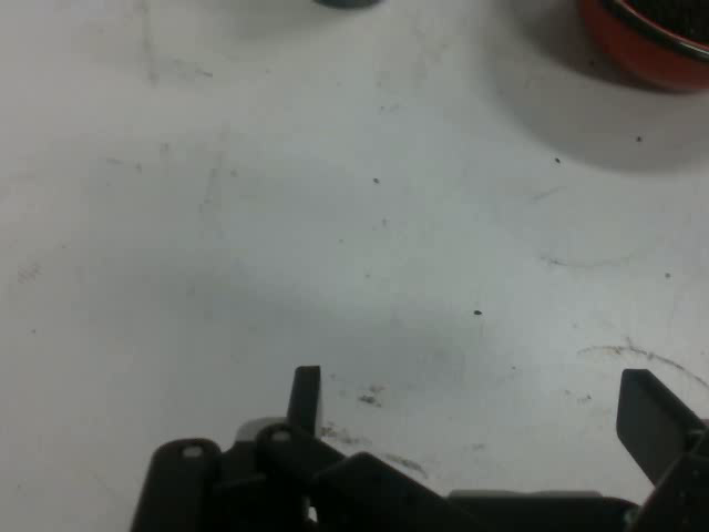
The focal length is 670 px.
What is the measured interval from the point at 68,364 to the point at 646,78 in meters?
0.305

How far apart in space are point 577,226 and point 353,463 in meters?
0.239

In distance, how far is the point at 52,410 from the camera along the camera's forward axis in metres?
0.272

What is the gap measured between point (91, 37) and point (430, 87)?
178 millimetres

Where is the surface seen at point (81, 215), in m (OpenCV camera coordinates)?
(-0.125, -0.023, 0.308)

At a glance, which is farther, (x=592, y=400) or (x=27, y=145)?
(x=27, y=145)

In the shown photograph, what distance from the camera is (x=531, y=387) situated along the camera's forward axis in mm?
287

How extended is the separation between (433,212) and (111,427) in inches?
6.70

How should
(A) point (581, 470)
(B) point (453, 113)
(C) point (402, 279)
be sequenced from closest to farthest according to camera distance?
(A) point (581, 470) → (C) point (402, 279) → (B) point (453, 113)

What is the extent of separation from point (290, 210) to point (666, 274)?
178mm

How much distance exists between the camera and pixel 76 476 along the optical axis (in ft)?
0.859

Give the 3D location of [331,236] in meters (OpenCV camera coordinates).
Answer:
(-0.011, -0.013, 0.312)

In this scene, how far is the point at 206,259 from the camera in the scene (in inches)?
11.94

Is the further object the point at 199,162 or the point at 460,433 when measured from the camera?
the point at 199,162

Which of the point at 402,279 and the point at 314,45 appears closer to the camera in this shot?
the point at 402,279

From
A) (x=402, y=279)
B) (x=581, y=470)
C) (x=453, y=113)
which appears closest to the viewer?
(x=581, y=470)

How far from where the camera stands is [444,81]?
354 millimetres

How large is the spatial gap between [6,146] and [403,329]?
0.679 feet

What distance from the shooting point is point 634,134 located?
346 mm

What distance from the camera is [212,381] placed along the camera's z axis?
0.920ft

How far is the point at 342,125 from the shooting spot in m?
0.338

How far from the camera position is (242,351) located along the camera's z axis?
0.940 ft

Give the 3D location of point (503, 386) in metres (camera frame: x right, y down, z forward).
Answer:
(0.063, 0.052, 0.287)
